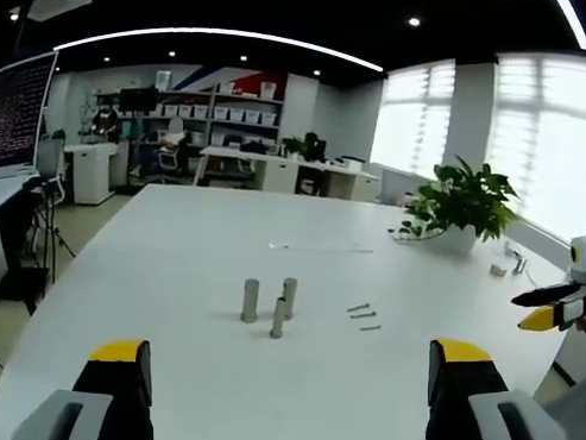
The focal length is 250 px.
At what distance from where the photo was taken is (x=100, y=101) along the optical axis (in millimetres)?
3800

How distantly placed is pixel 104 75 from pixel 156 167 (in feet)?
10.32

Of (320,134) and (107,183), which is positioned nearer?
(107,183)

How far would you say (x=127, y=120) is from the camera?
3107 mm

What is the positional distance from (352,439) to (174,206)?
0.79m

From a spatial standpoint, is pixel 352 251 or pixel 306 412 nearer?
pixel 306 412

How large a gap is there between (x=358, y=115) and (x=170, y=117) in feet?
13.25

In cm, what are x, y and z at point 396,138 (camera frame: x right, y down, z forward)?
(169.0, -134.3, 372.0)

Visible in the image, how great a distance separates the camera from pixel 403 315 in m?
0.41

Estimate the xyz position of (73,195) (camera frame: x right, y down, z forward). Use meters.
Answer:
(-3.053, -0.396, 2.491)

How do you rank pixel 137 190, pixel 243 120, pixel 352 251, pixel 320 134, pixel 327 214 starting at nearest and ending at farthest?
pixel 352 251
pixel 327 214
pixel 137 190
pixel 243 120
pixel 320 134

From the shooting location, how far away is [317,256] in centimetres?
59.6

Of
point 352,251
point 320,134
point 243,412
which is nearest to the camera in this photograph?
point 243,412

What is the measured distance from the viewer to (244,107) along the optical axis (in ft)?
16.65

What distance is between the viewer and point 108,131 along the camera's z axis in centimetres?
332.2

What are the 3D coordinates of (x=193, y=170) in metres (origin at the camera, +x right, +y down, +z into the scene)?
(-2.037, -1.033, 4.810)

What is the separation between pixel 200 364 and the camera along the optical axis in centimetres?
24.8

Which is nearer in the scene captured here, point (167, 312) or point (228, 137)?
point (167, 312)

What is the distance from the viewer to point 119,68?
12.983ft

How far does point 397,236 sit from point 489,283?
38.4 cm

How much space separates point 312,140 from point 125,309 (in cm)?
383.8

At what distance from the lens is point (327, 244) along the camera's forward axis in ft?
2.22

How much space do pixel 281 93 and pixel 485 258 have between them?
5467 mm
